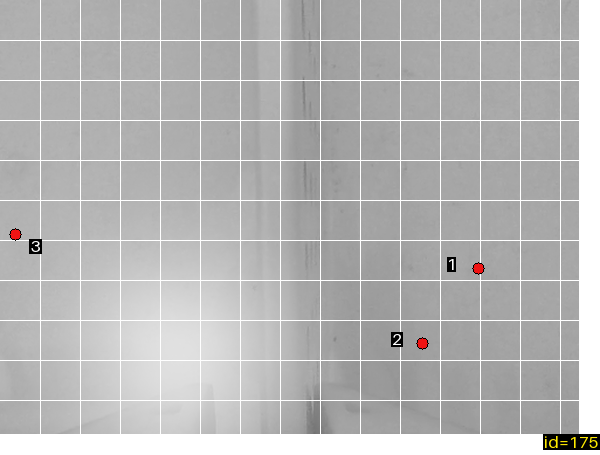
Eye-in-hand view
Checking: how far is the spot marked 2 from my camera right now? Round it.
The estimated depth of the spot marked 2 from the camera is 15 centimetres.
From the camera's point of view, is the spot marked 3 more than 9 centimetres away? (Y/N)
Y.
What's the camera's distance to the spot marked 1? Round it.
The image puts the spot marked 1 at a depth of 15 centimetres.
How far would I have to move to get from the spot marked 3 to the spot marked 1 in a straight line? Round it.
The estimated distance from the spot marked 1 to the spot marked 3 is 16 centimetres.
